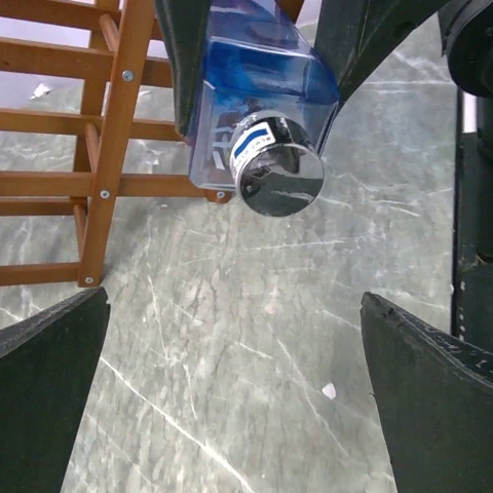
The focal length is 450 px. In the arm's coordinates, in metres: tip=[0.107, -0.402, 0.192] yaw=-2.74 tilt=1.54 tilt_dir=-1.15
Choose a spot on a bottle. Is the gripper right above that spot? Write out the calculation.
Bottle: pixel (269, 97)
Going straight down, the gripper lands at: (353, 431)
Gap right in the picture ≈ 0.021 m (as if seen from straight overhead; perspective puts the point's pixel left of the landing spot)
Gap up in the picture ≈ 0.079 m
Picture right, in the arm's axes = (cos(yaw), sin(yaw)) = (cos(-2.74), sin(-2.74)) = (-0.920, -0.391)
Picture up, in the arm's axes = (-sin(yaw), cos(yaw)) = (0.391, -0.920)
Move = gap right × picture right + gap up × picture up = 0.021 × (-0.920, -0.391) + 0.079 × (0.391, -0.920) = (0.012, -0.081) m
New position = tip + move = (0.107, -0.402) + (0.012, -0.081) = (0.119, -0.483) m
Length of the move = √(0.012² + (-0.081)²) = 0.082 m
Lined up (within 0.02 m)? 0.082 ≥ 0.02, so no
